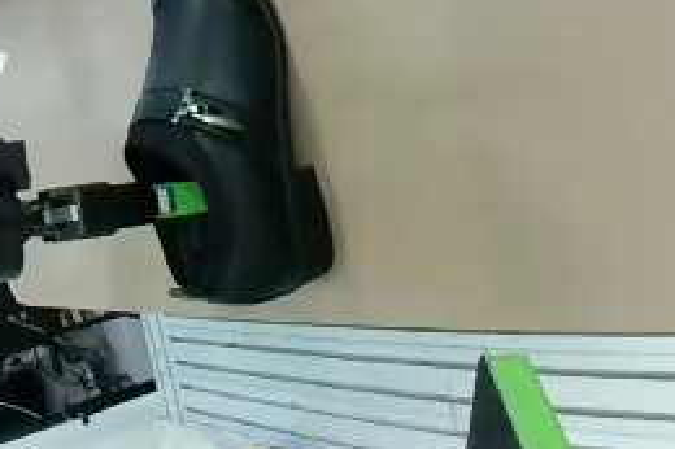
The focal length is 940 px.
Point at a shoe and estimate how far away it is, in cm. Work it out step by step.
Position in the image: (211, 125)
Edges: (130, 125), (287, 87)
Span in the image = √((287 − 130)² + (125 − 87)²) = 162 px
True span ≈ 10.1 cm
Depth = focal length × true span / span in the image = 940 × 10.1 / 162 = 58.6 cm
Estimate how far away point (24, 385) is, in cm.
375.6
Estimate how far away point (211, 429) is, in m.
1.06
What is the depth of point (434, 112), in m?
0.50
